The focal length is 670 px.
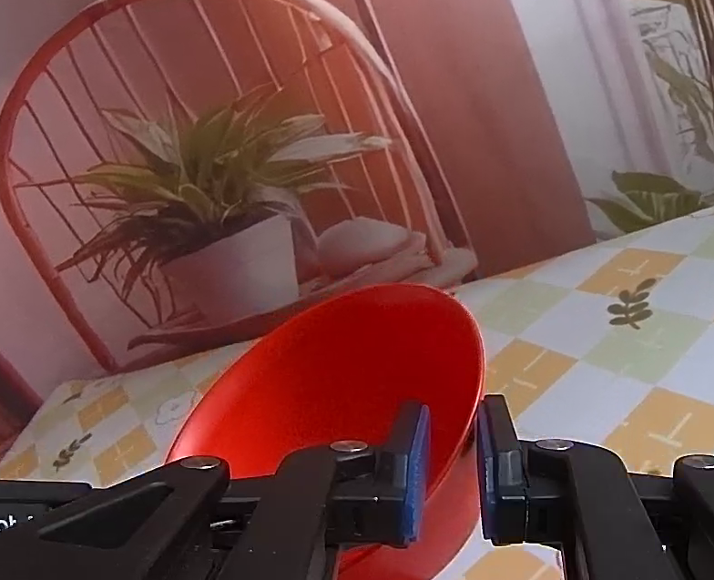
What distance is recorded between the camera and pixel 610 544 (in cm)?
6.7

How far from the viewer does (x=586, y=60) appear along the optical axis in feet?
1.735

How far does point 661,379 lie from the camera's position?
1.090 ft

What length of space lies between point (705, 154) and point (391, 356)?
0.483m

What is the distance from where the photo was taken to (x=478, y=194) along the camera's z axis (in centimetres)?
60.6

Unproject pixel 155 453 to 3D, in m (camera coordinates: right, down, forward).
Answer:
(-0.159, 0.127, 0.507)

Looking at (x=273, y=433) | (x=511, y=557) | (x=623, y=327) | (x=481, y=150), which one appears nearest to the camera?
(x=273, y=433)

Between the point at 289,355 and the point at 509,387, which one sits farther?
the point at 509,387

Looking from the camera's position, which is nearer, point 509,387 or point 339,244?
point 509,387

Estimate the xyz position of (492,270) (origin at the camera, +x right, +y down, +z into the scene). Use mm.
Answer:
(128, -18, 641)

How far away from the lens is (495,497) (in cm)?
9.5

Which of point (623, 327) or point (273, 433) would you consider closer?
point (273, 433)

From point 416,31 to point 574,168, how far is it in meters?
0.187

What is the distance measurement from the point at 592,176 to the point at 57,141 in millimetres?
493

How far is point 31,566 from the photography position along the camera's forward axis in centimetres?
6.4

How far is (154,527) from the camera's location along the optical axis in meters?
0.076

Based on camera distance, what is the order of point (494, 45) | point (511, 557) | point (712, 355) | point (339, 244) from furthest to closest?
point (339, 244), point (494, 45), point (712, 355), point (511, 557)

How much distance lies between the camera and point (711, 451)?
0.909 ft

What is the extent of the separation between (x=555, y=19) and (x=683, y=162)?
17.7 centimetres

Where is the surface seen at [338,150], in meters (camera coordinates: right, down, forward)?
(-0.018, -0.122, 0.592)

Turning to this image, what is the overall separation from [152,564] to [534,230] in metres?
0.584

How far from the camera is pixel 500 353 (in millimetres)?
421

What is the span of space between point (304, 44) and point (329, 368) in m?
0.398
